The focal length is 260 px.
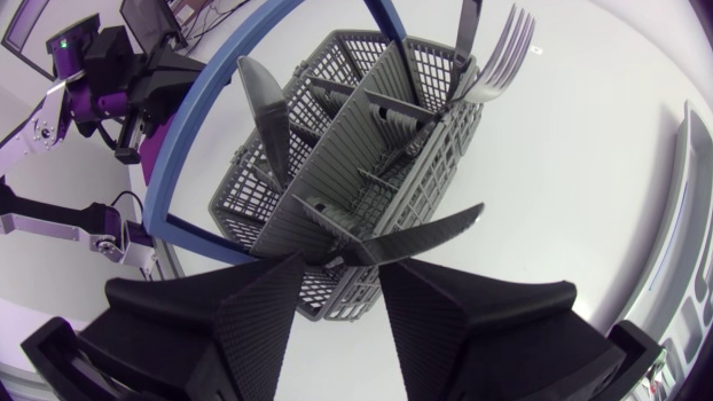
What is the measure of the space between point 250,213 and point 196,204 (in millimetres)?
239

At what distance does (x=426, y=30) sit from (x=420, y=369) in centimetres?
42.1

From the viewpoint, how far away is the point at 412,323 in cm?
9.4

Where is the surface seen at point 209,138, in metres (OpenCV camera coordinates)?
(-0.294, -0.123, 0.451)

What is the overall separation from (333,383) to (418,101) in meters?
0.321

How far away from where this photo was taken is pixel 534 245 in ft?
0.692

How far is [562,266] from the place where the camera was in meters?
0.193

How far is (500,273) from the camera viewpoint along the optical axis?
218mm

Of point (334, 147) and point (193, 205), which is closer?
point (334, 147)

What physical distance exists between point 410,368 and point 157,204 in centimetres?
12.8

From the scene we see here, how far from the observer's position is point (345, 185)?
22.8 centimetres

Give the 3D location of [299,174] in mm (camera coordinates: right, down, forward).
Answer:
(-41, -18, 184)

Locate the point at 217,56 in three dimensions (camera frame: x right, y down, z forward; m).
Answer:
(-0.062, -0.064, 0.091)

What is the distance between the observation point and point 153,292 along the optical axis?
49mm

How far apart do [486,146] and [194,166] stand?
1.644ft

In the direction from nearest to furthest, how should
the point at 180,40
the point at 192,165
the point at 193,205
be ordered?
the point at 193,205, the point at 192,165, the point at 180,40

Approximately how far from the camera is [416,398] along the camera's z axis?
0.083m

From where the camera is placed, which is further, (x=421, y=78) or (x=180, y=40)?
(x=180, y=40)

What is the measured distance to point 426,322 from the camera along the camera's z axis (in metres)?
0.080

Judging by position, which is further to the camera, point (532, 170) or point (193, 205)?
point (193, 205)

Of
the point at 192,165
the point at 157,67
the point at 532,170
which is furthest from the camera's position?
the point at 192,165

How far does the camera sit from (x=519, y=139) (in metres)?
0.243

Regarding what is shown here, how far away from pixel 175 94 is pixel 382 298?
0.285 meters
